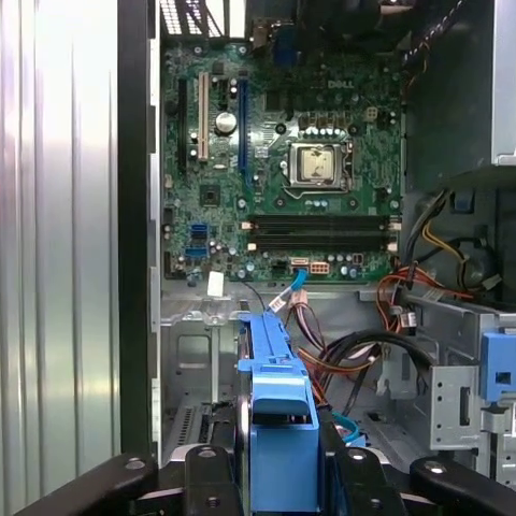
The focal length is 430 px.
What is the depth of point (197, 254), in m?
0.432
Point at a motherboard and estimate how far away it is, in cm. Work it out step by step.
Location: (282, 180)
Endpoints: (281, 60), (281, 280)
Apparent size = 280 - 60 = 220 px
Actual size ≈ 22.3 cm
Depth = focal length · actual size / apparent size = 430 · 22.3 / 220 = 43.6 cm
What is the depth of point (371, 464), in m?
0.104
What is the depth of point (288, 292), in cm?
39.1
